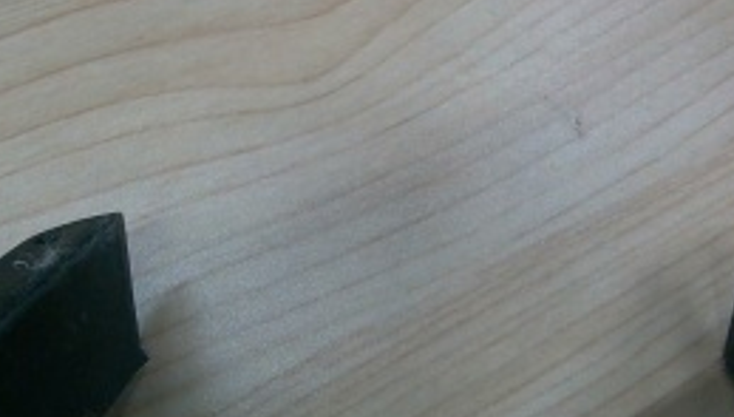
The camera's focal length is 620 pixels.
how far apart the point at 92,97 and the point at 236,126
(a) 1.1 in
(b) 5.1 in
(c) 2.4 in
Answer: (a)
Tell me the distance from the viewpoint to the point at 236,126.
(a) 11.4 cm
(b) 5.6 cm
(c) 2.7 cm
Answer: (a)
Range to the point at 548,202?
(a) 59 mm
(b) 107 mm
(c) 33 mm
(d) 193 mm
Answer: (b)
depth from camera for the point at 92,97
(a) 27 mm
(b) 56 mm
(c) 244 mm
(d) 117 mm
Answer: (d)
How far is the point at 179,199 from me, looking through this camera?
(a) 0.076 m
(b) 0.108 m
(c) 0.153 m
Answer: (b)
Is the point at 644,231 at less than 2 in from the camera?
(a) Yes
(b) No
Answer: (b)
